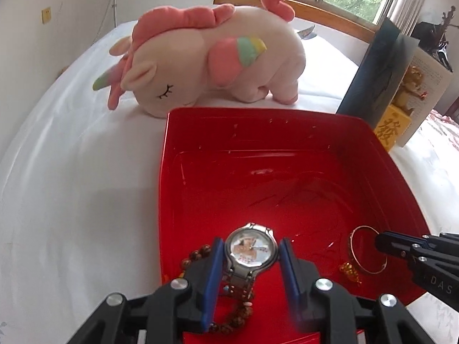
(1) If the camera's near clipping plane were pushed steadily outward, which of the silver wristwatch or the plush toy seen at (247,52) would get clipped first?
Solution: The silver wristwatch.
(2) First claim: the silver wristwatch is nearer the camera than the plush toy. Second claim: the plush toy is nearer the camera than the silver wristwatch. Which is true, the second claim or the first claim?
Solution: The first claim.
